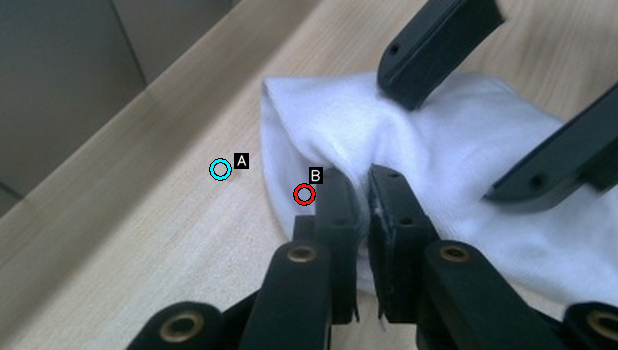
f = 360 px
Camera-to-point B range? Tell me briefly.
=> Its depth is about 0.105 m.
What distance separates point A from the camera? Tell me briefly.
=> 0.139 m or so.
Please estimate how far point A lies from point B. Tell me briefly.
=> Straight line: 0.047 m.
